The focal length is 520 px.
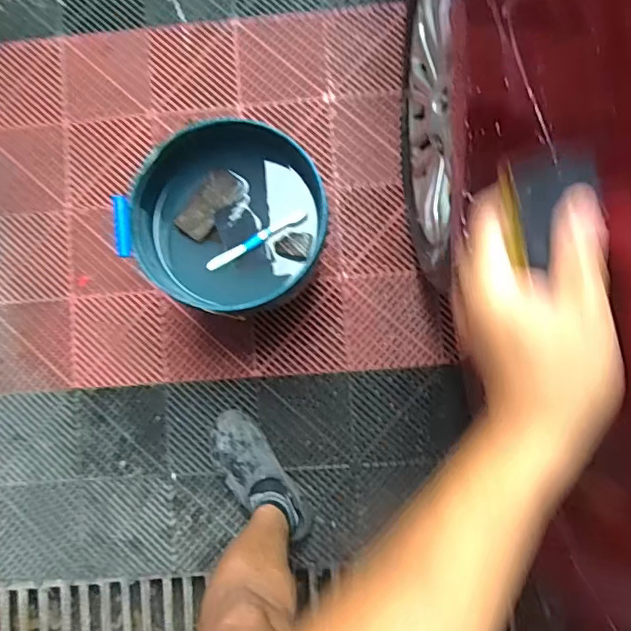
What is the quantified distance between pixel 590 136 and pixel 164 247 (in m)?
0.720

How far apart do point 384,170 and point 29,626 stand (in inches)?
52.16

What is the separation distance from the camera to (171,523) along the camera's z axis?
3.660 ft

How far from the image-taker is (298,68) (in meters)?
1.179

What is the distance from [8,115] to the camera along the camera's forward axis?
121.9 centimetres

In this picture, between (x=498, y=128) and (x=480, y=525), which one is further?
(x=498, y=128)

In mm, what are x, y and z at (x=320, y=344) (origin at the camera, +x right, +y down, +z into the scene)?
(11, 62, 1117)

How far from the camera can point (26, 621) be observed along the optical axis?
1.194 metres

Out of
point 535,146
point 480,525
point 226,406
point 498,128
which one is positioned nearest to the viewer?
point 480,525

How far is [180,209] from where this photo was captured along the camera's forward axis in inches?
34.77

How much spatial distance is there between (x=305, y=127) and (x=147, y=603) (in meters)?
1.123

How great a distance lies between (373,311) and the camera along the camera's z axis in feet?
3.637

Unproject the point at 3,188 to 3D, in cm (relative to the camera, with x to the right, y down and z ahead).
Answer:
(-73.6, -29.9, 121.8)

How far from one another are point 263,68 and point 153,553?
3.637ft

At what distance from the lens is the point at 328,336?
1.116 m

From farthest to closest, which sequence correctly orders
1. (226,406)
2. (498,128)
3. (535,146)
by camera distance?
(226,406) > (498,128) > (535,146)

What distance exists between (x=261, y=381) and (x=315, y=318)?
0.590 feet

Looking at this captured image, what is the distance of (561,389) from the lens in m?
0.270

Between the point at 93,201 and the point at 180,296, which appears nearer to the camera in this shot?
the point at 180,296

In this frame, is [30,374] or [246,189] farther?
[30,374]

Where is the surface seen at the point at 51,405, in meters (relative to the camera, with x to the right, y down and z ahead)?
(-0.585, 0.199, 1.142)

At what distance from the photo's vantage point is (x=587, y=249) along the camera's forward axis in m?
0.284

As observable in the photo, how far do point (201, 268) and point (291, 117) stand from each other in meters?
0.487
